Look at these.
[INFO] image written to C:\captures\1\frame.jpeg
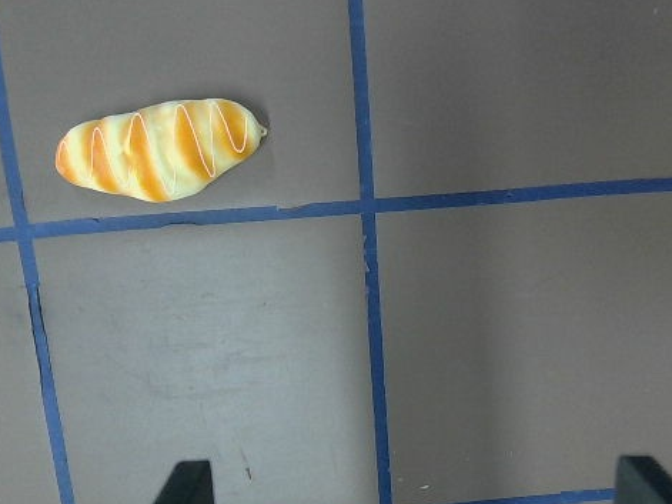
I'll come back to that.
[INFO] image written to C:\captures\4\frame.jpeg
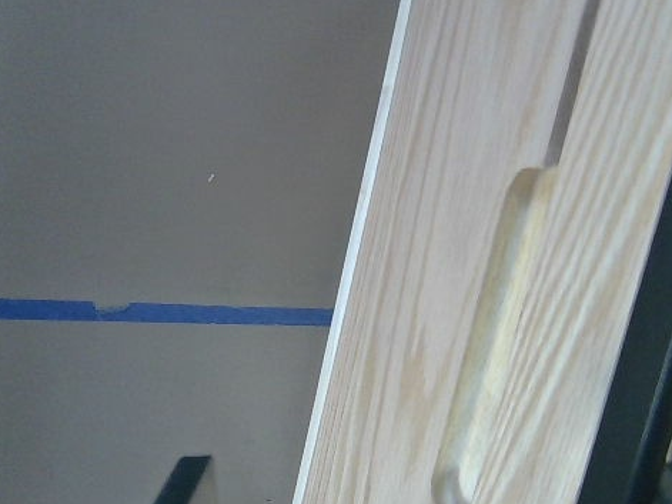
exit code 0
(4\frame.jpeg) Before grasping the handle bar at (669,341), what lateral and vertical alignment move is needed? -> Adjust 4.4 cm to the right and 4.0 cm up.
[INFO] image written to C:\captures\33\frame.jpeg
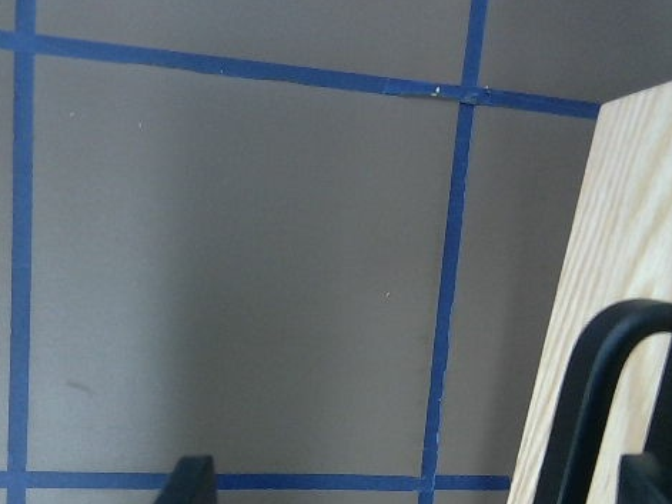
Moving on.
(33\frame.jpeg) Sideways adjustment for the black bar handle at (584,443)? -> 3.5 cm to the right, approximately.
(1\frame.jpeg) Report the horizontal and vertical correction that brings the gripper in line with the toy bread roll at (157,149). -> Shift it 15.0 cm to the left and 8.4 cm up.
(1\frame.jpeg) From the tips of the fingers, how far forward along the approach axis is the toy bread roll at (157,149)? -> 28.2 cm forward.
